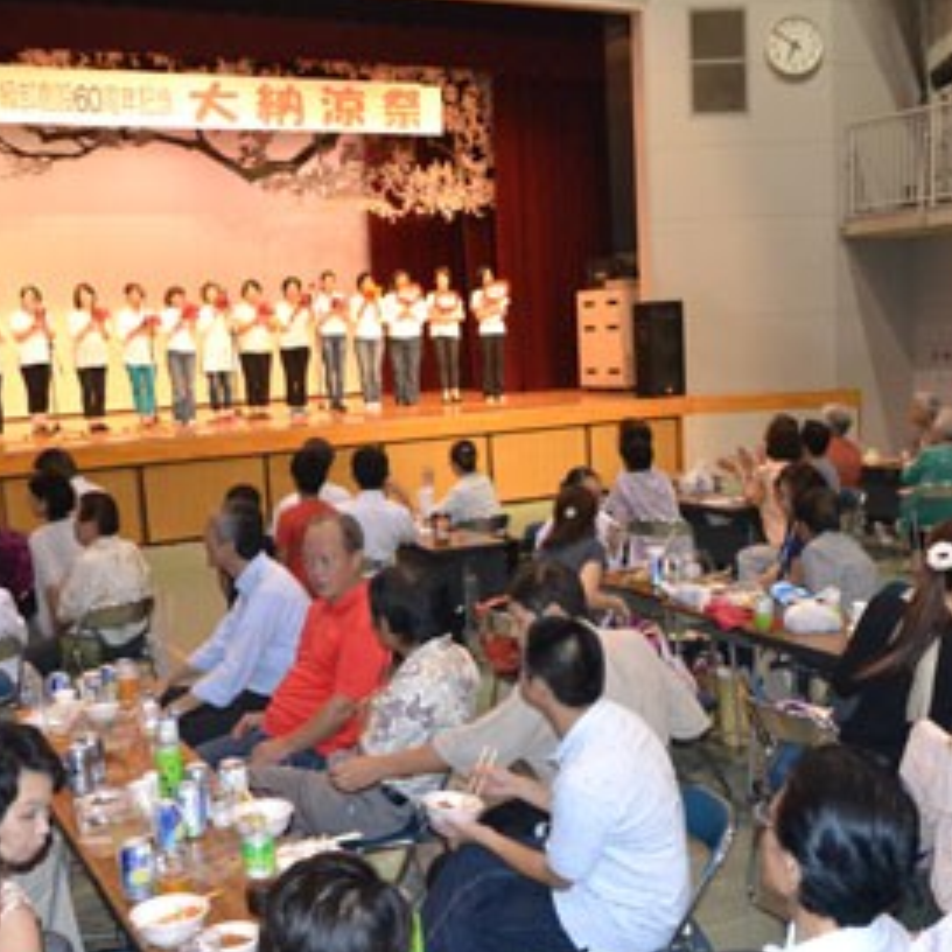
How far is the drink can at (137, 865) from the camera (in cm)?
299.0
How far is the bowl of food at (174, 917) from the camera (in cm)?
273.0
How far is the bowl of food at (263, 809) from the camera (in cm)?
324.8
